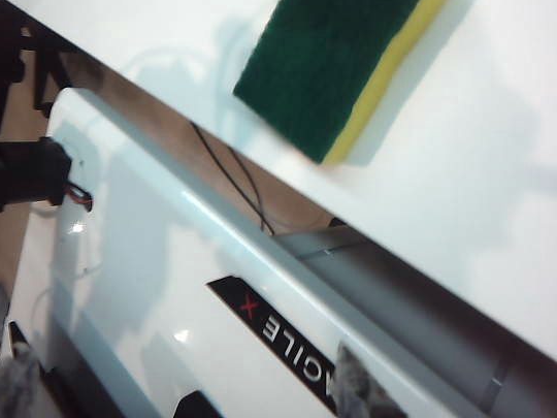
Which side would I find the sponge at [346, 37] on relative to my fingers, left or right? right
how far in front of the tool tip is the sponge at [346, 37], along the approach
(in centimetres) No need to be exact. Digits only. 16
